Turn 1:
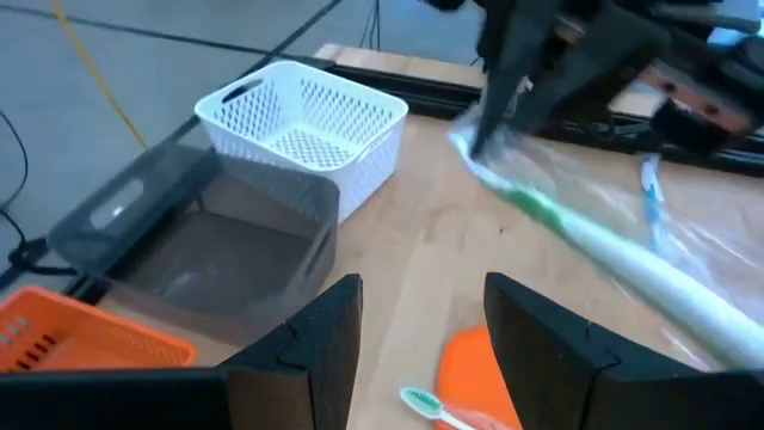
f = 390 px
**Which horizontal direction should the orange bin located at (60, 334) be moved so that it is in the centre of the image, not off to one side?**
right

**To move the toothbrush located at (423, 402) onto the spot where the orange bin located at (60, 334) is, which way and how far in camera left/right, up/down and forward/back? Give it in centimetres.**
left 28.4 centimetres / up 4.3 centimetres / forward 1.9 centimetres

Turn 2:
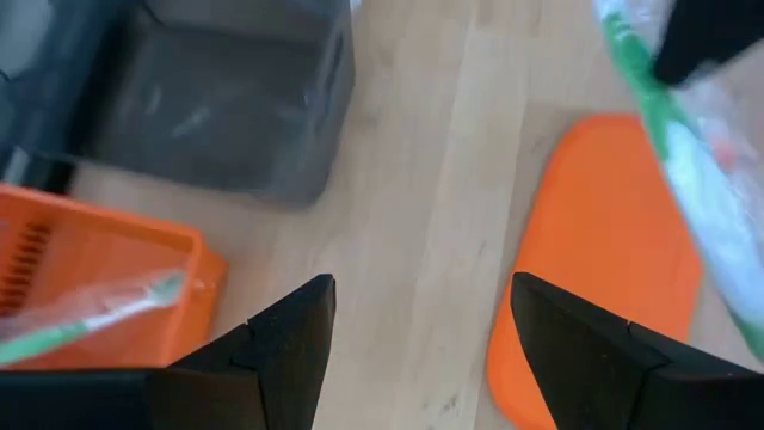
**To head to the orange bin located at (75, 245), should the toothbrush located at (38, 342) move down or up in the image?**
up

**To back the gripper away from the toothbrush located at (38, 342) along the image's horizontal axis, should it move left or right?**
right

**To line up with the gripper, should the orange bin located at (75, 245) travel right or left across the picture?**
right

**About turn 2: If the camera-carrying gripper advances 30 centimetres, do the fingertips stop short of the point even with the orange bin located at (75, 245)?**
no

